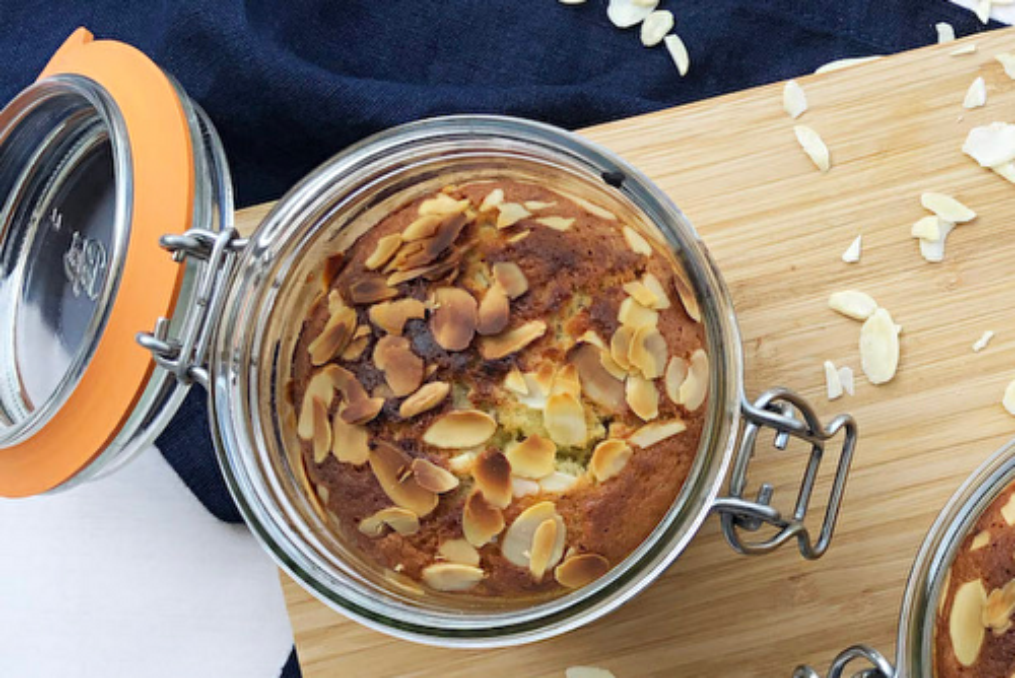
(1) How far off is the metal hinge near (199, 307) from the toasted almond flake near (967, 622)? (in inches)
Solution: 6.8in
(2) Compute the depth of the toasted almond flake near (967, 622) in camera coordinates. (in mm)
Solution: 330mm
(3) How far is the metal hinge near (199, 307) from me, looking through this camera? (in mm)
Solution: 368mm
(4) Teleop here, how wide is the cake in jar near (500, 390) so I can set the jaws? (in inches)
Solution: 3.4in
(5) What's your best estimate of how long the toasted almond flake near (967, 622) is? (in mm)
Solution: 16mm
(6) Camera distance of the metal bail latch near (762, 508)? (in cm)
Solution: 33.1cm
